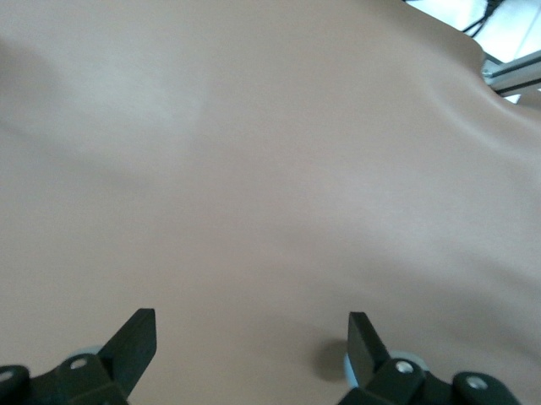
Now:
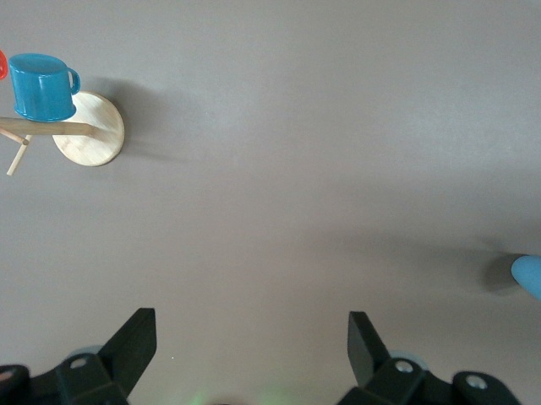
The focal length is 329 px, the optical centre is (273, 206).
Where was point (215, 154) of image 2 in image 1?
[57, 137]
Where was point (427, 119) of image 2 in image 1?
[301, 175]
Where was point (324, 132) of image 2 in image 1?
[189, 154]
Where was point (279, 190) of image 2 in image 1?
[121, 200]
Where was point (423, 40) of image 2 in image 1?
[317, 95]
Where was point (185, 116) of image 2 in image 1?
[33, 81]
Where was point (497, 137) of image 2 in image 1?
[365, 216]
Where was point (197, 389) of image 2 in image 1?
out of view
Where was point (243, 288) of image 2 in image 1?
[46, 301]
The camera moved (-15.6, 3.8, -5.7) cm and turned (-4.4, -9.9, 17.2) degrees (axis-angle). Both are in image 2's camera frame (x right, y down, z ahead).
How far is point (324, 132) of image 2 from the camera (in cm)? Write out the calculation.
Same point in image 1: (189, 154)
Lens distortion: small
Corrected for the turn = (189, 154) rotated by (4.4, 9.9, -17.2) degrees = (231, 149)
Disparity in x = 231 − 324 = -93 px
Pixels from centre = 231 − 273 = -42 px
Depth = (focal length × move right − pixels from centre × move ahead) / disparity = (329 × (-15.6) − (-42) × (-5.7)) / (-93) = (-5132.4 − 239.4) / (-93) = -5371.8 / (-93) = 57.8 cm
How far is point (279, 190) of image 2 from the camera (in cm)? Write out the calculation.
Same point in image 1: (121, 200)
Lens distortion: small
Corrected for the turn = (121, 200) rotated by (4.4, 9.9, -17.2) degrees = (186, 210)
Disparity in x = 186 − 279 = -93 px
Pixels from centre = 186 − 273 = -87 px
Depth = (focal length × move right − pixels from centre × move ahead) / disparity = (329 × (-15.6) − (-87) × (-5.7)) / (-93) = (-5132.4 − 495.9) / (-93) = -5628.3 / (-93) = 60.5 cm
